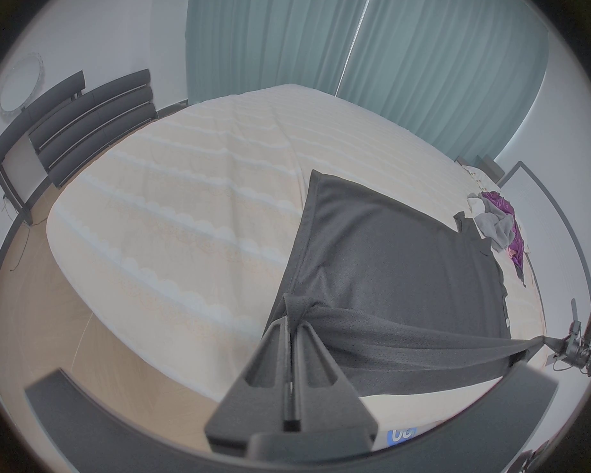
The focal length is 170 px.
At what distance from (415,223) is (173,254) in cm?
37.8

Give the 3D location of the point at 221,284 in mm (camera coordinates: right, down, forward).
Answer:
(-70, 46, 147)

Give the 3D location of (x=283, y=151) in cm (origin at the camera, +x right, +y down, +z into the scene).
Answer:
(-2.2, -16.3, 29.7)

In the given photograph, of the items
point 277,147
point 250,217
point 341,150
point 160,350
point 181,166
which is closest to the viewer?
point 160,350

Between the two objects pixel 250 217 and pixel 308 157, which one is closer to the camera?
pixel 250 217

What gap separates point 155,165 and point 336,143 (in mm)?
395

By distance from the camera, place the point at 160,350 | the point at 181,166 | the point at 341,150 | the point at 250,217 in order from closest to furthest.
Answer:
1. the point at 160,350
2. the point at 250,217
3. the point at 181,166
4. the point at 341,150

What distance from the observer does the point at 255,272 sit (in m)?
0.163

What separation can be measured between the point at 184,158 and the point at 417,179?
57.0cm

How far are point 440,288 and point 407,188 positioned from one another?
24.9cm

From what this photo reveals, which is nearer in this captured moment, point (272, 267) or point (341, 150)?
point (272, 267)

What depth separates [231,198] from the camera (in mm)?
206

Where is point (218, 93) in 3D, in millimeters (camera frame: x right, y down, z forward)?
(-871, -1629, 1419)

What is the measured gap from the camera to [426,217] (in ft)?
0.971

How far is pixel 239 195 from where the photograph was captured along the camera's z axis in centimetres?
21.3

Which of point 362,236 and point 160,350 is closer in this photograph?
point 160,350

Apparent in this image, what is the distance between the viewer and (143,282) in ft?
0.412

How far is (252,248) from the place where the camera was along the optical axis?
177 millimetres

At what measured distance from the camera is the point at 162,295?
0.412 feet

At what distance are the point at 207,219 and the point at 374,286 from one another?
0.210m

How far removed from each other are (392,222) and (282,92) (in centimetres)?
82.7

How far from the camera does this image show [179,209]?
17.9 centimetres

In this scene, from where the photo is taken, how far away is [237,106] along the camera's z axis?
0.424 m
